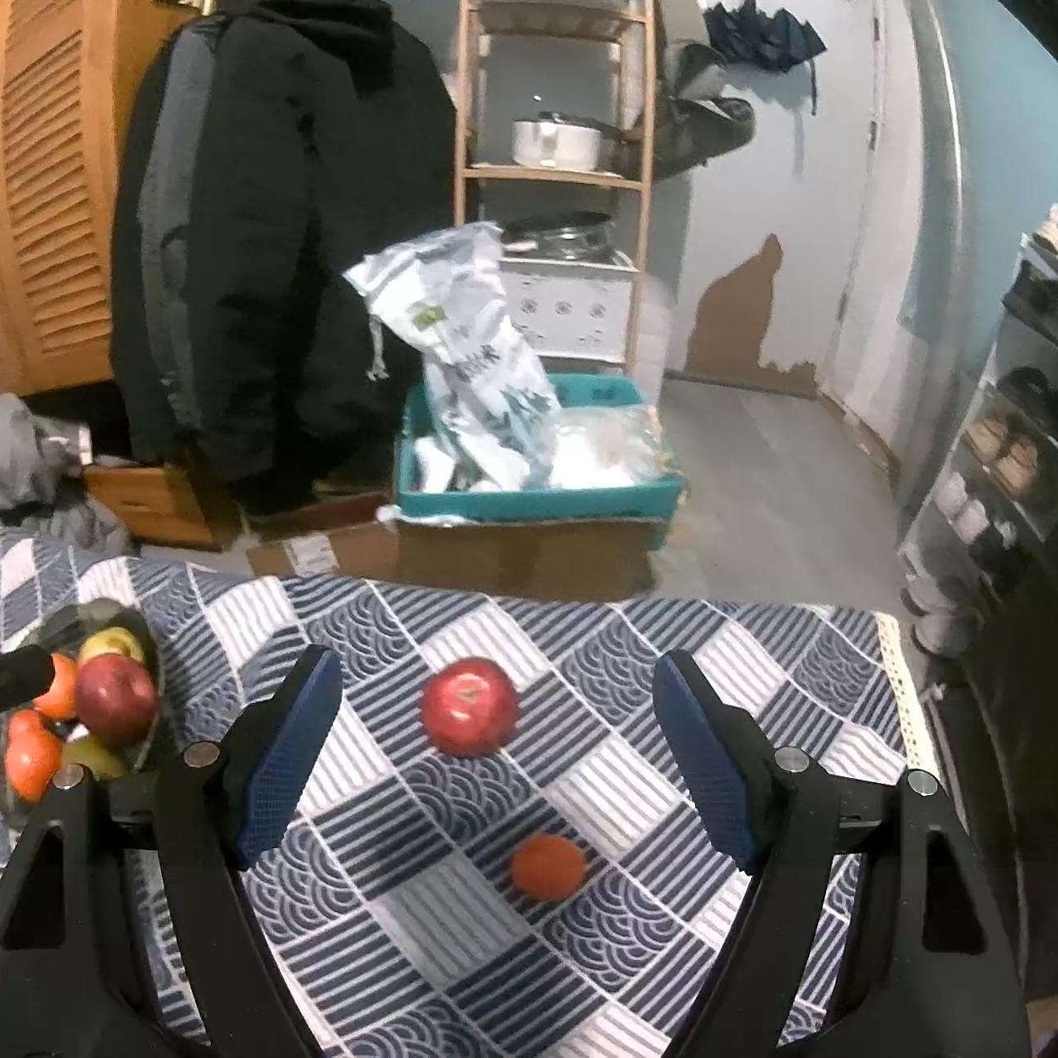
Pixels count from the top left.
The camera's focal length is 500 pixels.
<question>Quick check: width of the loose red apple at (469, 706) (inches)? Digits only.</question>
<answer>2.6</answer>
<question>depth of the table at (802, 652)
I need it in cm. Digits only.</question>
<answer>37.9</answer>
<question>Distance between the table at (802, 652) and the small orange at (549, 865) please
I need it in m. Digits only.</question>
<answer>0.288</answer>
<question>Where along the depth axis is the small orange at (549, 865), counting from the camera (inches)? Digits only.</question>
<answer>9.8</answer>
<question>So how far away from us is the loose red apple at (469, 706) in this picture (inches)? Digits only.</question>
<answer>12.2</answer>
